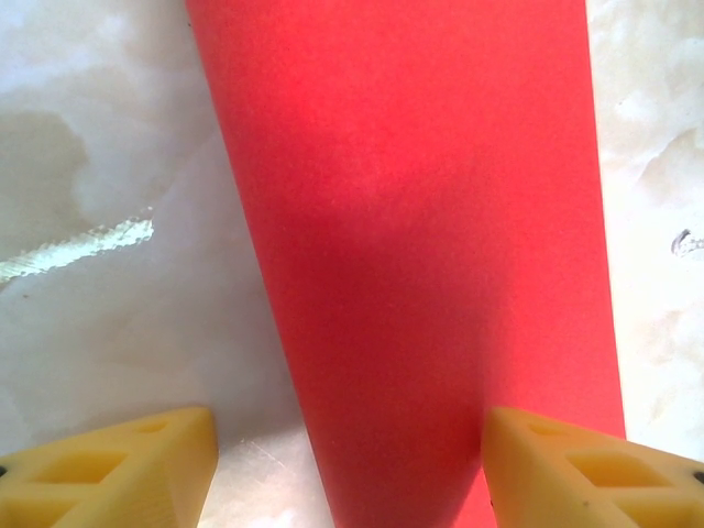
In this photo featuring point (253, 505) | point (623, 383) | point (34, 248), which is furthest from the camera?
point (623, 383)

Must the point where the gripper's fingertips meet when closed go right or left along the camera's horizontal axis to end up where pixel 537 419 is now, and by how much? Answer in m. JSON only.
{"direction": "right", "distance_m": 0.036}

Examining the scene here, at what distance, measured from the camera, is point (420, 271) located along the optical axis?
0.310ft

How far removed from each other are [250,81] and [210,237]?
1.18 inches

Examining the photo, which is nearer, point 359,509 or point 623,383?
point 359,509

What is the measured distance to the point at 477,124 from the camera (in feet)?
0.300

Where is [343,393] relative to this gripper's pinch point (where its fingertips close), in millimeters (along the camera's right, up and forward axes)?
(-1, 7, 2)

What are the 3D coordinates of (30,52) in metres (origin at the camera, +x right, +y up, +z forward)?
(-0.052, 0.036, 0.071)

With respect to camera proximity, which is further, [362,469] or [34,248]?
[362,469]

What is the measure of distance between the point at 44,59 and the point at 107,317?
0.046 m

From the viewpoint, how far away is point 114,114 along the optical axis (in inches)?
2.99

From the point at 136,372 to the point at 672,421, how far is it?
15.4 cm

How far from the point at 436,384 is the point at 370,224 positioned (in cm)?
4.1

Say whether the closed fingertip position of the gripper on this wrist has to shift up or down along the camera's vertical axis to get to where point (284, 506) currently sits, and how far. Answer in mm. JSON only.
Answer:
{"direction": "down", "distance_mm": 23}

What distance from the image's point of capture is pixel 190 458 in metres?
0.082

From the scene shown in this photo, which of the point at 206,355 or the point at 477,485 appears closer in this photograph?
the point at 206,355

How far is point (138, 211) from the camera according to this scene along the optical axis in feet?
0.264

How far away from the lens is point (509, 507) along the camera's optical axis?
0.079m

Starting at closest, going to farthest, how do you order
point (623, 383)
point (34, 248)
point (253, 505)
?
1. point (34, 248)
2. point (253, 505)
3. point (623, 383)

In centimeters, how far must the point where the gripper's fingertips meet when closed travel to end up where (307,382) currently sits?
1.3

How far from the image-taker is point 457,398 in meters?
0.103

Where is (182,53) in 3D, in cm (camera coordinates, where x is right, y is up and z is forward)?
(-2.9, 3.8, 7.7)

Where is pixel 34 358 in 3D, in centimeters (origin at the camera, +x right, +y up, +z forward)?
(-5.9, -1.7, 8.1)

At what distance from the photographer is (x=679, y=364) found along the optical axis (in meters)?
0.129

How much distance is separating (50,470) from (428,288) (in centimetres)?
7.5

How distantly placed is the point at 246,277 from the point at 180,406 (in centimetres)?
3.1

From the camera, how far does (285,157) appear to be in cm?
8.3
